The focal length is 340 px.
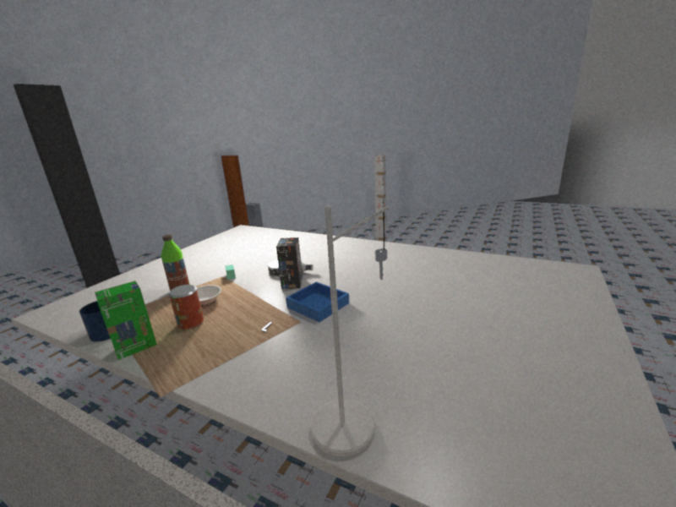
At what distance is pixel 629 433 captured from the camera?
599 millimetres

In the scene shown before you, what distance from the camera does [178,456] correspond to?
1.346 m

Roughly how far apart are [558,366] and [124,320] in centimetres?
102.5

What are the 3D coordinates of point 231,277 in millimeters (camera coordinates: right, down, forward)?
(-395, 90, 1284)

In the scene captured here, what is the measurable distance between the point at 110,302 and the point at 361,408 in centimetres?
63.7

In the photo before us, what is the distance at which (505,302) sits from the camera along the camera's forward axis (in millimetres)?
1026

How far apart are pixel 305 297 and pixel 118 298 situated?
1.670 ft

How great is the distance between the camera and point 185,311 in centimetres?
95.8

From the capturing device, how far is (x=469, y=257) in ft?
4.435

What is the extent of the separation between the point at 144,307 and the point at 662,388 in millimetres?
2084

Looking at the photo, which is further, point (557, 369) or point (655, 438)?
point (557, 369)

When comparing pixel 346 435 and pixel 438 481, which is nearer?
pixel 438 481

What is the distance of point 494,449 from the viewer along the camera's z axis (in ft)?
1.919

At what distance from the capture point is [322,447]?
1.952ft

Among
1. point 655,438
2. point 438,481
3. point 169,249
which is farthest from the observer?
point 169,249

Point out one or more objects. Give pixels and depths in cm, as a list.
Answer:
- box [126,318]: 85.7 cm
- bottle [173,264]: 114.5 cm
- tray [317,300]: 109.3 cm
- can [186,307]: 95.6 cm

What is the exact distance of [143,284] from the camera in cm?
128.7

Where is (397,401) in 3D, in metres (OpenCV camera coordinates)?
(0.120, 0.299, 0.694)
